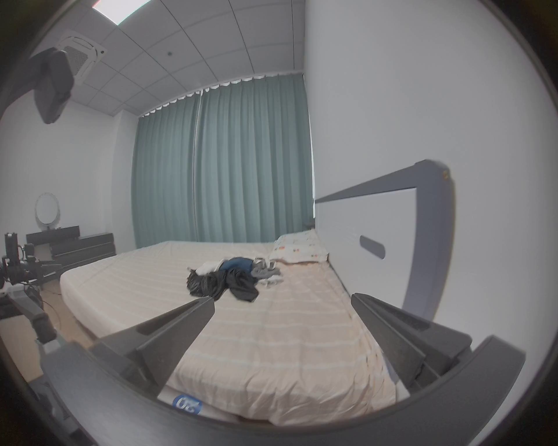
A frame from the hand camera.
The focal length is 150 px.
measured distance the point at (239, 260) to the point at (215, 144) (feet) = 6.3
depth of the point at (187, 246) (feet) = 5.1
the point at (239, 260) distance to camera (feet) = 2.6
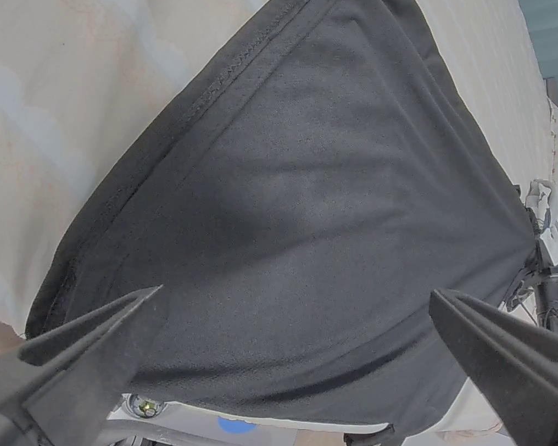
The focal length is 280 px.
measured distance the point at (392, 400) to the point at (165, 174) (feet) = 1.2
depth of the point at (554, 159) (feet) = 2.9
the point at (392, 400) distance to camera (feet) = 1.0
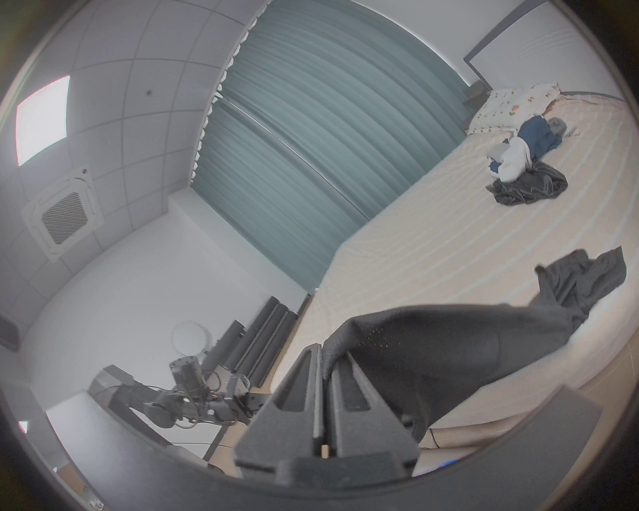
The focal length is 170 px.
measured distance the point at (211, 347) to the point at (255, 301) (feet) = 3.1
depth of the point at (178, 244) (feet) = 7.4
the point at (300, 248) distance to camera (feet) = 8.1
